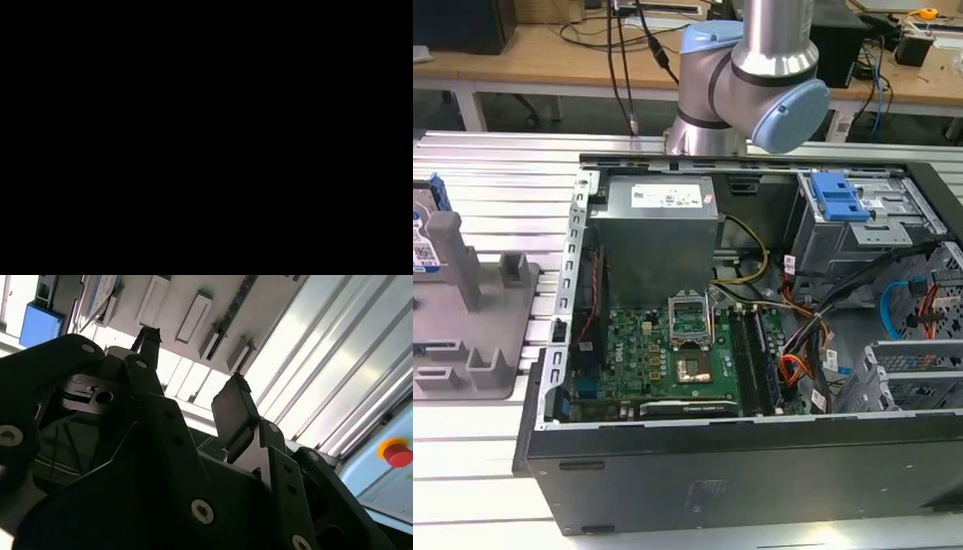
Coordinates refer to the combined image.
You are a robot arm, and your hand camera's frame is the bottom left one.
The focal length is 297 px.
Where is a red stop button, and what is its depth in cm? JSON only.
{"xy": [394, 451], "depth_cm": 35.4}
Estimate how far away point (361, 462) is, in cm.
38.5
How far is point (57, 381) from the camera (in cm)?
8.5
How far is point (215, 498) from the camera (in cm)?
6.7
